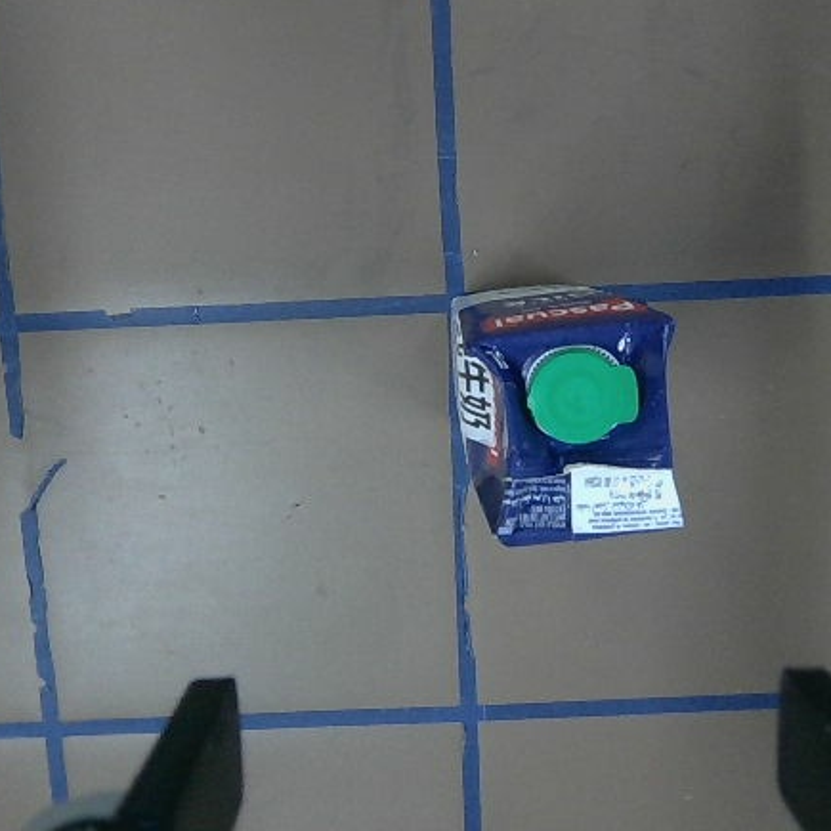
How much further along its pointing direction must the tool tip go to reach the level of the green cap? 13.7 cm
how much sideways and how much vertical for the gripper to target the green cap Right: 3.4 cm, up: 3.6 cm
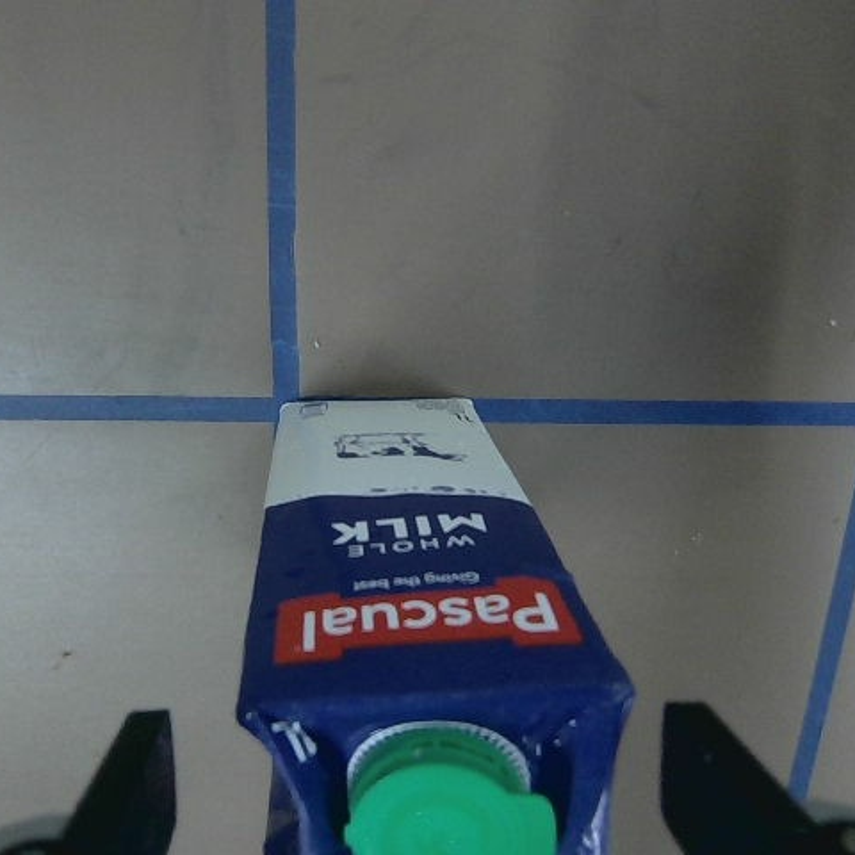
how much sideways and how much vertical for the gripper to target the green cap Right: 0.3 cm, down: 0.1 cm
